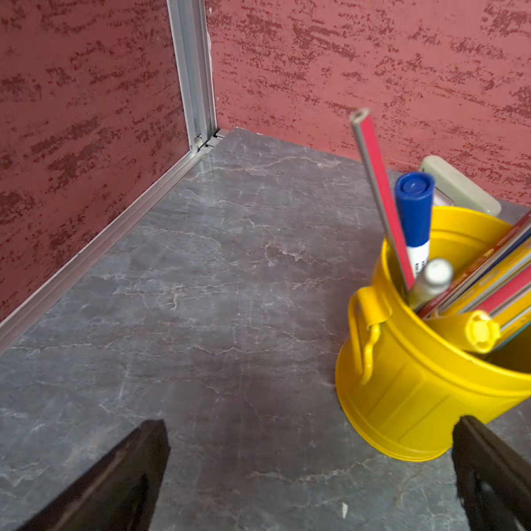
The lateral offset of the yellow bucket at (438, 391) from the gripper fingertips is five centimetres right.
Along where the gripper points, the separation between its tips and the yellow bucket is three centimetres.
With respect to the fingers, the blue marker is located on the right.
Depth-wise, along the approach, the blue marker lies in front of the fingers by six centimetres.
In the wrist camera image, pointing straight at the blue marker requires the gripper to move up.
